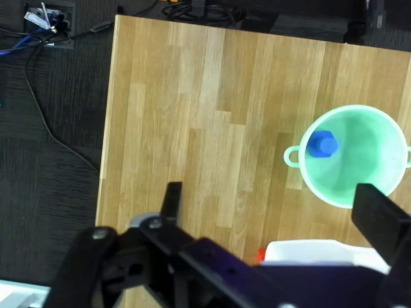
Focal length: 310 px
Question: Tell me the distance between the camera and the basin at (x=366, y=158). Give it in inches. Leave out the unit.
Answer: 20.3

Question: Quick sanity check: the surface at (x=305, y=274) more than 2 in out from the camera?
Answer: yes

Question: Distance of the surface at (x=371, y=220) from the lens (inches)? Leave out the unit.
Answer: 5.6

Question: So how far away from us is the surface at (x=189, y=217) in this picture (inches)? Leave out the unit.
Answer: 22.0

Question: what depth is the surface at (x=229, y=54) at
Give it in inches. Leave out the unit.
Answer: 20.5

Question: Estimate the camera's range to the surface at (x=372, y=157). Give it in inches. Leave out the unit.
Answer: 20.2

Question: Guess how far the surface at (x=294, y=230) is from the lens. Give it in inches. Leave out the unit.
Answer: 21.8

